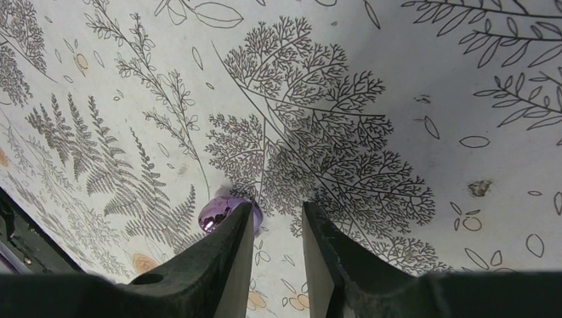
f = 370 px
> For my depth test, please say which of point (143, 14) and point (559, 53) is the farther object.
point (143, 14)
> For my depth test, please say which of point (219, 56) and point (271, 268) is the farther object.
point (271, 268)
> For my depth test, please say which of point (501, 168) and point (365, 192) is the farther object.
point (365, 192)
> Find the distance between point (232, 12) and point (271, 268). Report lengths in cm. Round it.
about 12 cm
> Checking: how far is point (232, 12) from my camera right now? Report lengths in cm. Round it.
about 12 cm
